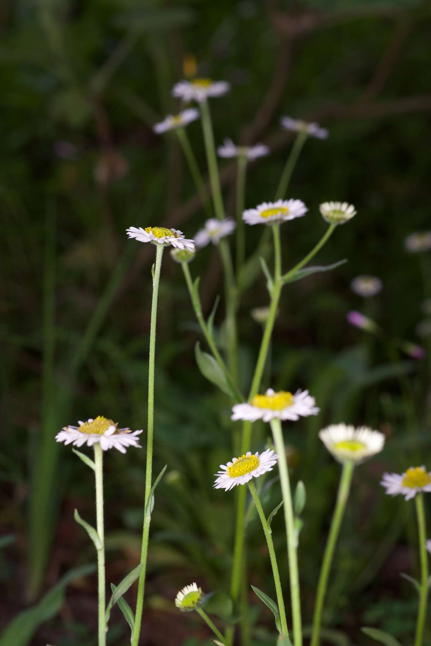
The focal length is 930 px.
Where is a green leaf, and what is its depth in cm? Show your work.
Pixel: (311, 271)
Edge pixels: (282, 279), (346, 261)
Apparent size = √((346 - 282)² + (279 - 261)²) = 66 px
Real size ≈ 2.3 cm
Distance from the camera = focal length × real size / apparent size = 930 × 2.3 / 66 = 32.4 cm
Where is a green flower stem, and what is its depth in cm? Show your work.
Pixel: (271, 557)
Edge pixels: (252, 480), (288, 635)
Apparent size = √((288 - 252)² + (635 - 480)²) = 159 px
Real size ≈ 4.3 cm
Distance from the camera = focal length × real size / apparent size = 930 × 4.3 / 159 = 25.2 cm
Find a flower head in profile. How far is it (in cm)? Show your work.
Pixel: (276, 406)
Edge pixels: (232, 411), (315, 402)
Apparent size = √((315 - 232)² + (411 - 402)²) = 83 px
Real size ≈ 2.1 cm
Distance from the camera = focal length × real size / apparent size = 930 × 2.1 / 83 = 23.5 cm
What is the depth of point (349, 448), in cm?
24.4
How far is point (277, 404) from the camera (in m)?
0.235
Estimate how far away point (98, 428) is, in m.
0.263
